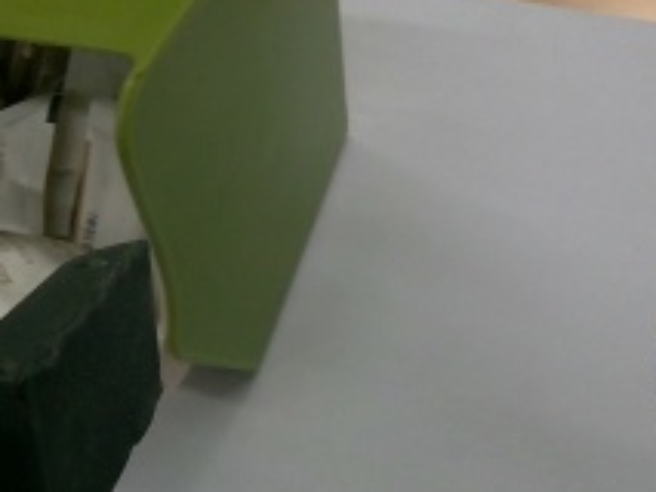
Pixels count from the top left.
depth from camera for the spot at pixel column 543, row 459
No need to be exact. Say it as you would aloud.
Eight inches.
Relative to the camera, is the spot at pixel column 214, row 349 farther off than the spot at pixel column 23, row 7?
Yep.
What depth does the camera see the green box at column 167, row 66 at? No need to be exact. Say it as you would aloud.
Five inches.
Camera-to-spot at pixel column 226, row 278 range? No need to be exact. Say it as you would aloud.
Seven inches.
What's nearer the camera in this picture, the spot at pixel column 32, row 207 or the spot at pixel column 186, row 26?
The spot at pixel column 186, row 26.
